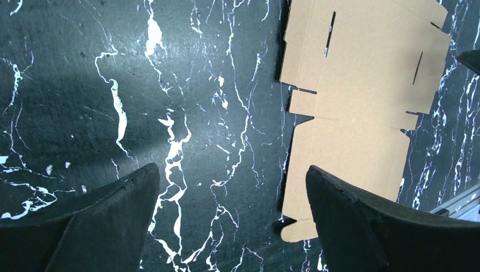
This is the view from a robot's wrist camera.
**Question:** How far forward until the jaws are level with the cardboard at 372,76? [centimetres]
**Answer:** 19.1

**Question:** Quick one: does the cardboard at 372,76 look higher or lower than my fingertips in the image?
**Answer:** higher

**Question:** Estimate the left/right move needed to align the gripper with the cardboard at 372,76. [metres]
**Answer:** right 0.187

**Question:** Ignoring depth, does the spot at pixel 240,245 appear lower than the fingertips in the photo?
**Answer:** yes

